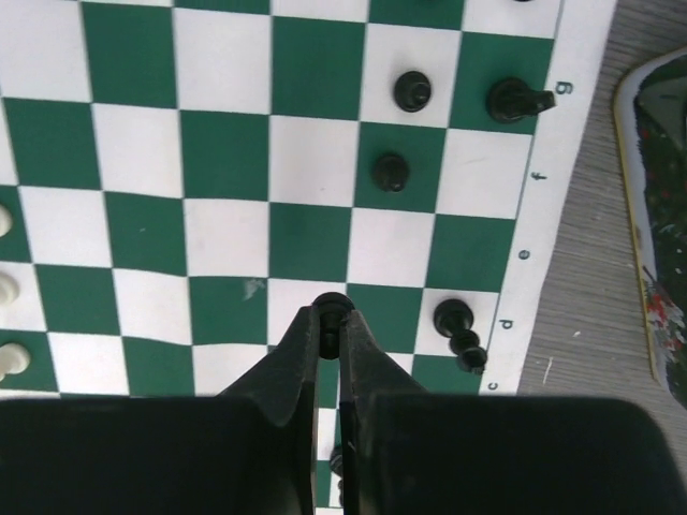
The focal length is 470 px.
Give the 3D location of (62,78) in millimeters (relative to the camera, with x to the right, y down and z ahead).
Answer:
(-113, -72, 185)

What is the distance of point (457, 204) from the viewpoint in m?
0.207

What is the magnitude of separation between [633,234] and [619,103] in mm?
62

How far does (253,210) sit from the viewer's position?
206mm

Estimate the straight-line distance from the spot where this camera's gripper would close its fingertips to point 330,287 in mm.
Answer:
72

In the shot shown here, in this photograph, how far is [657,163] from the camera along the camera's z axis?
0.582 feet

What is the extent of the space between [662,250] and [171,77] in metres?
0.215

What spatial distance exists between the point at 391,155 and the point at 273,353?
12.0 centimetres

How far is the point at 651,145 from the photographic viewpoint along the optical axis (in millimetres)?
177

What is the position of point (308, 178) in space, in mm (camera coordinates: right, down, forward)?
(-15, -34, 202)

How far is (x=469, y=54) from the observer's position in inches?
7.26

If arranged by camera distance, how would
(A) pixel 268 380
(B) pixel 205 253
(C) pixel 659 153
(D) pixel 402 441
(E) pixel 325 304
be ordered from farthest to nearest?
(B) pixel 205 253 → (C) pixel 659 153 → (E) pixel 325 304 → (A) pixel 268 380 → (D) pixel 402 441

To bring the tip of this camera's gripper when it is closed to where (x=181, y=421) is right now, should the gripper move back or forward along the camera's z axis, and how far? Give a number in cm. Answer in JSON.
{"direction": "back", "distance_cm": 11.6}

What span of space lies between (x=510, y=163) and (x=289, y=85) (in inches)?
3.89

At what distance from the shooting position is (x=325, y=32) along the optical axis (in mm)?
181

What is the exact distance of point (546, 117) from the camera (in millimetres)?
194

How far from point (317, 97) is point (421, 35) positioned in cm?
4.7

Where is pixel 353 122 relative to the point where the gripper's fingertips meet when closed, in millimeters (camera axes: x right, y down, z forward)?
(9, -76, 44)

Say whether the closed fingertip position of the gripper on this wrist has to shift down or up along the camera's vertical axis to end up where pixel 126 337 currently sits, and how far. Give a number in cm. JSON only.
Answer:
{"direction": "down", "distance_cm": 2.0}

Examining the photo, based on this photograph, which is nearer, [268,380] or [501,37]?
[268,380]

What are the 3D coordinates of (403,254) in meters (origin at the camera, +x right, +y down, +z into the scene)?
(0.027, -0.001, 0.216)

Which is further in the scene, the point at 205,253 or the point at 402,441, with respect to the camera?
the point at 205,253

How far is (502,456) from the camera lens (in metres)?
0.031

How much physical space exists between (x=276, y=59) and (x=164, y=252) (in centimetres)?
9.9

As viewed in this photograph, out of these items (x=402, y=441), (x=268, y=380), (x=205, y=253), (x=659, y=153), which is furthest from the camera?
(x=205, y=253)

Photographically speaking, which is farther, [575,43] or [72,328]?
[72,328]

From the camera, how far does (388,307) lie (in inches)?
8.87
